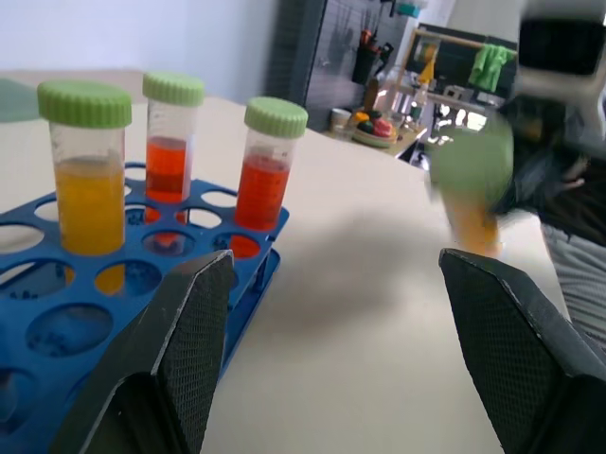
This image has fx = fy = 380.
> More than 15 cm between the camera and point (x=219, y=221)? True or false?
True
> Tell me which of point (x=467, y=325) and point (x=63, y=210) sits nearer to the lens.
Point (x=467, y=325)
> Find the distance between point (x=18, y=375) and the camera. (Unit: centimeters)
12.0 cm
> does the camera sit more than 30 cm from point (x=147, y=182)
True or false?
False
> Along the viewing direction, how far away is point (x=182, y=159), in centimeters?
23.2 cm
